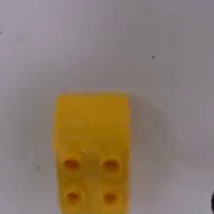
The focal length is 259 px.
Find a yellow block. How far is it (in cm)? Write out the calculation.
Location: (93, 153)
Edges: (54, 154), (130, 154)
Size in the image = 130 - 54 = 76 px
Real size ~ 2.9 cm
Distance from the camera = focal length * real size / size in the image = 259 * 2.9 / 76 = 9.9 cm
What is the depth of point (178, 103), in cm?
11.7
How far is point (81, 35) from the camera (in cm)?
11.1
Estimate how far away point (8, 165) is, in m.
0.135
